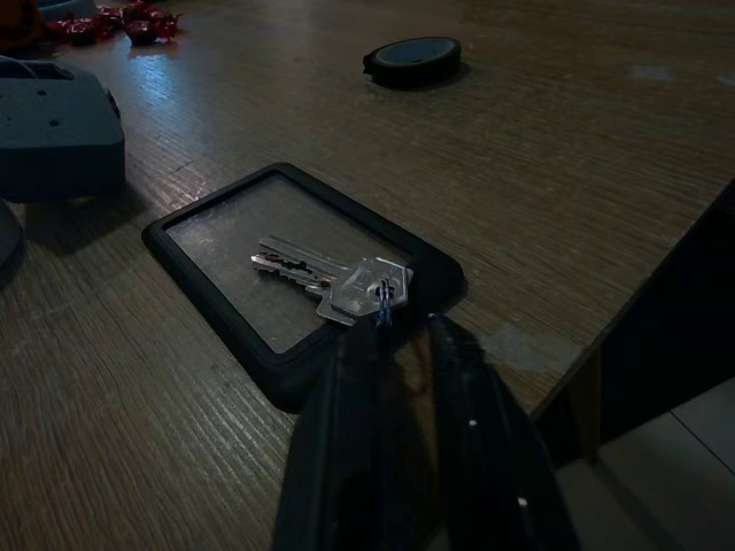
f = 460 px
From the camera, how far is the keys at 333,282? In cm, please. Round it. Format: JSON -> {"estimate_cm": 14}
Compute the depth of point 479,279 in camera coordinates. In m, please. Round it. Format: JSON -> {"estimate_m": 0.14}
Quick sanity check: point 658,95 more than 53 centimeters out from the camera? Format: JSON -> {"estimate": false}
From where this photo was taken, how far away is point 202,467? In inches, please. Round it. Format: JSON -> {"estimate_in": 4}
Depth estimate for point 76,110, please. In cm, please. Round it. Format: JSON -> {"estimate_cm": 19}
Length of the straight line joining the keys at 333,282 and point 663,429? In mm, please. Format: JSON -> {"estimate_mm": 951}
